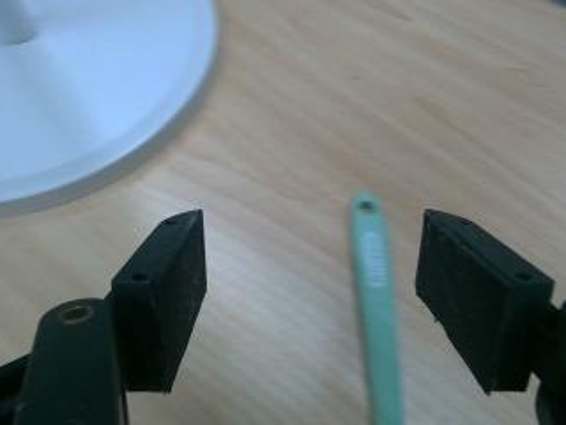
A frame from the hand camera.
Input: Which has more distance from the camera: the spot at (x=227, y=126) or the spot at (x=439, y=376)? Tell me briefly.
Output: The spot at (x=227, y=126) sits farther back.
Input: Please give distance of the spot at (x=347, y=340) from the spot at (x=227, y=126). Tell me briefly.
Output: The distance is about 11.6 centimetres.
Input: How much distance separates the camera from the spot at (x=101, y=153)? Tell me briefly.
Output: Close to 17.4 centimetres.
